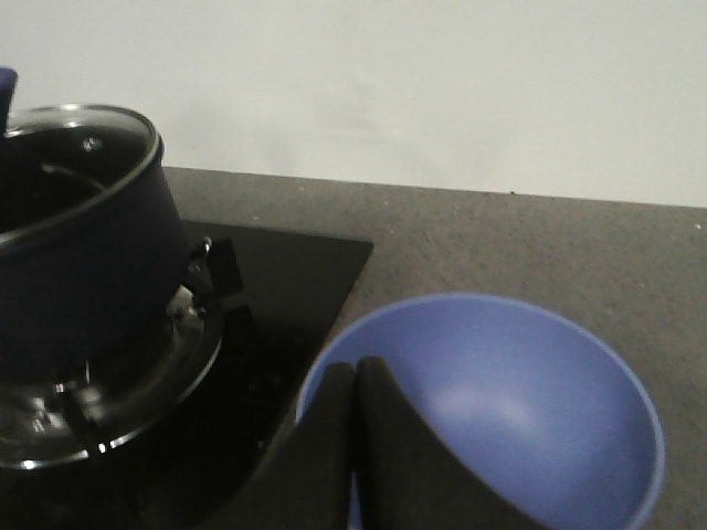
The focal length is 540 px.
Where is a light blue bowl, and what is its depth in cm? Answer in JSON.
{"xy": [528, 398], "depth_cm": 28.8}
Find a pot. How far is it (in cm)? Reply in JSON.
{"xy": [94, 253], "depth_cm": 25.7}
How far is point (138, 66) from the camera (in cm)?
55.8
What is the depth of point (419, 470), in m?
0.073
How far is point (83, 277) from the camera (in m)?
0.258
